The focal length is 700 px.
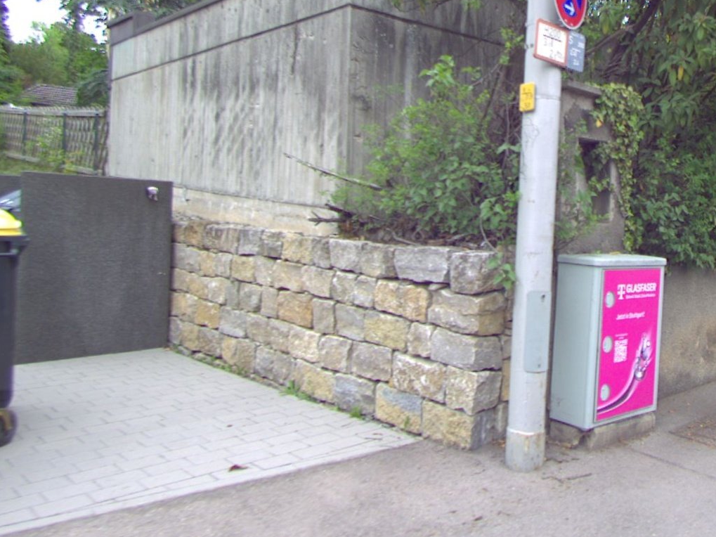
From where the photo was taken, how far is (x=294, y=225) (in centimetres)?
586

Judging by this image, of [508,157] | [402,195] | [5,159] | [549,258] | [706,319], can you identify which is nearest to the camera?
[549,258]

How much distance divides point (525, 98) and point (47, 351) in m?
5.11

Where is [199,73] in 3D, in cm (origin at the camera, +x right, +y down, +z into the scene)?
(-170, -206, 791)

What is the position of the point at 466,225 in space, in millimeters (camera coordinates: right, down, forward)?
(715, -266, 4538)

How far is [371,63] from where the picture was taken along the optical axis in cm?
579

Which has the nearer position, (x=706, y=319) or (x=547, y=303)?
(x=547, y=303)

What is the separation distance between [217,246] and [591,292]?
393cm

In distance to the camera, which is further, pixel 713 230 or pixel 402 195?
pixel 713 230

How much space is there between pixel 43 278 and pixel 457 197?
4.02 meters

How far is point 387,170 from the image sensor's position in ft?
15.9

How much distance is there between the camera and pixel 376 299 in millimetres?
4841

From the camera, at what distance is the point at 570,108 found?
4.12 meters

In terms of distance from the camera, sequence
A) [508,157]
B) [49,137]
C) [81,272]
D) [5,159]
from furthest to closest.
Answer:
[5,159] > [49,137] > [81,272] > [508,157]

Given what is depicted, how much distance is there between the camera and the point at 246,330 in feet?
20.8

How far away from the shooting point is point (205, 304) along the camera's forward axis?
275 inches

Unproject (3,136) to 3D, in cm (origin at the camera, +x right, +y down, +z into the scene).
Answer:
(-690, -255, 1504)

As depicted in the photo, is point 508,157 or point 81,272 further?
point 81,272

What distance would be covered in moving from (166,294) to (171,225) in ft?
2.22

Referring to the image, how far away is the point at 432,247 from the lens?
4339 mm

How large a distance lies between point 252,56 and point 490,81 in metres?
3.30

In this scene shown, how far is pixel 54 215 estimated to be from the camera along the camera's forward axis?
679 centimetres

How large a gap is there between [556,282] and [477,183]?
2.99 feet
